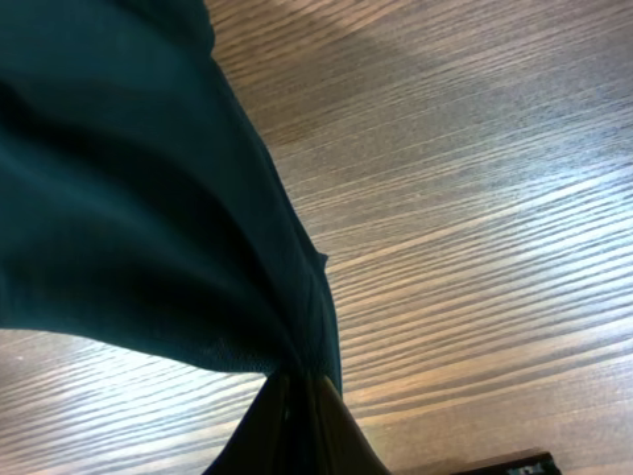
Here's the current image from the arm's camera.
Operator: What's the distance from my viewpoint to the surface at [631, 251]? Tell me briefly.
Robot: Depth: 26.5 centimeters.
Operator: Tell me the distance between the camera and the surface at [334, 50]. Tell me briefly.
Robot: Roughly 21.2 centimeters.
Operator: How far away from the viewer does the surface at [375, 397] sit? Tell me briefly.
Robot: Roughly 32.0 centimeters.
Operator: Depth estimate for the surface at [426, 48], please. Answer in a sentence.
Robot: I'd say 21.2 centimeters.
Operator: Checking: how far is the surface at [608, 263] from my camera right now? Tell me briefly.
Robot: Close to 26.8 centimeters.
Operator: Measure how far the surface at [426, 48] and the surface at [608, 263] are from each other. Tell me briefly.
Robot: Roughly 17.5 centimeters in a straight line.
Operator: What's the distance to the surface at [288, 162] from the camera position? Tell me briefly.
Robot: Approximately 23.8 centimeters.
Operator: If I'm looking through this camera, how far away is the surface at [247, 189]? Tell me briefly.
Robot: About 21.3 centimeters from the camera.
